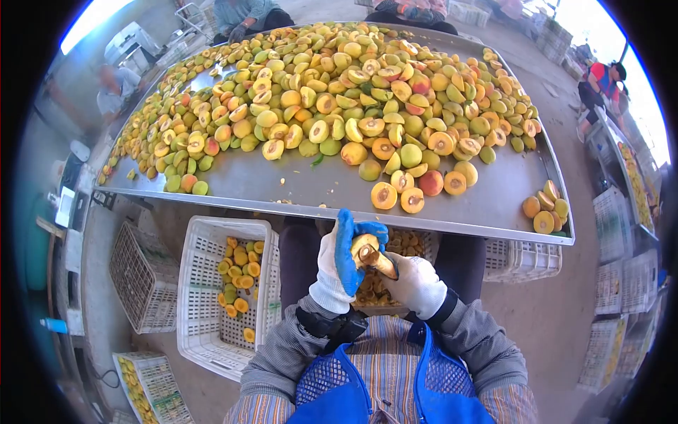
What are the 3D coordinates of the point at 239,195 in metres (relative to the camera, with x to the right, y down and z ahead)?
(-0.278, -0.062, 0.522)

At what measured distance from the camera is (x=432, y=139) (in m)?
0.48

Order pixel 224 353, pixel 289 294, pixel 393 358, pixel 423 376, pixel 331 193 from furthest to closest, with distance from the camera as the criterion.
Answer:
pixel 224 353 > pixel 331 193 > pixel 289 294 > pixel 393 358 > pixel 423 376

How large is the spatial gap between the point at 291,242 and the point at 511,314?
103.2 cm

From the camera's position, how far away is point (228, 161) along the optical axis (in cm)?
57.7

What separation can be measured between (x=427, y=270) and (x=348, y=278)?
135 mm

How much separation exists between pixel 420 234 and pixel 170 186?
2.745ft

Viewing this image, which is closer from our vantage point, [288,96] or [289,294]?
[289,294]

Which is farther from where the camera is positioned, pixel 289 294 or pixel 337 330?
pixel 289 294

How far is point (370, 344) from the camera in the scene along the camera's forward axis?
31.3 centimetres

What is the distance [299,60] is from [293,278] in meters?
0.67

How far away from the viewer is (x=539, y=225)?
0.42 m

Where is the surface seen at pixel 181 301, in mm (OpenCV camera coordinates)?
(-578, 290, 562)

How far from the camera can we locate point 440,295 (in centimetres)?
29.5

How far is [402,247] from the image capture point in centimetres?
67.9

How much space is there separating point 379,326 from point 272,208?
33.5 cm

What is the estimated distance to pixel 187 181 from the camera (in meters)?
0.52

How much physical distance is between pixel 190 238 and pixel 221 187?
292 millimetres

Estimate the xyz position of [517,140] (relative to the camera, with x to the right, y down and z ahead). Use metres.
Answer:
(0.570, -0.261, 0.515)

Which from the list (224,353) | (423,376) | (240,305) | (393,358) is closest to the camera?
(423,376)

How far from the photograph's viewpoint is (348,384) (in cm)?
20.1

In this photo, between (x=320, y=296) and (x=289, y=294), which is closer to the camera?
(x=320, y=296)

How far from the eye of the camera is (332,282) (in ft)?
0.89
